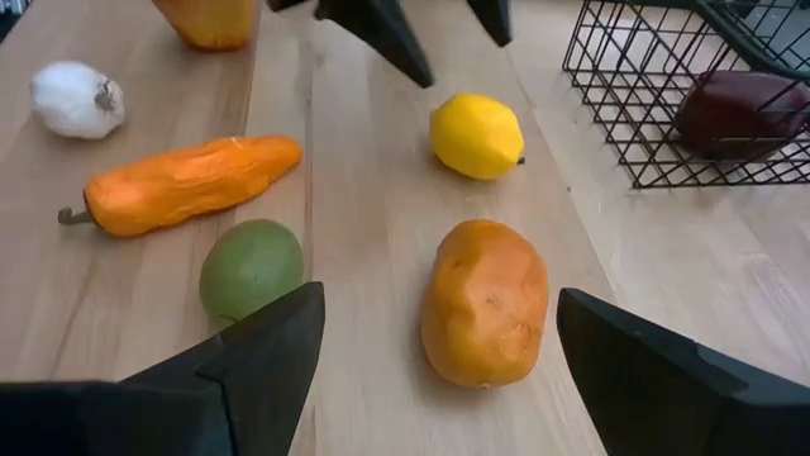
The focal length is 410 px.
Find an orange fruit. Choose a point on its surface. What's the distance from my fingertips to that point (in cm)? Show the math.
Where the fingertips would meet: pixel (448, 299), depth ≈ 10.9 cm
Orange fruit: pixel (485, 304), depth ≈ 18.2 cm
Forward = object depth − fingertip depth = 18.2 − 10.9 = 7.3 cm
Right of the fingertips ≈ 2.4 cm
Down from the fingertips ≈ 1.5 cm
Distance = √(forward² + right² + down²) = √(7.3² + 2.4² + 1.5²) = 7.8 cm
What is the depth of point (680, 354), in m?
0.069
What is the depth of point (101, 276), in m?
0.218
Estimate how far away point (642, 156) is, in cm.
34.2
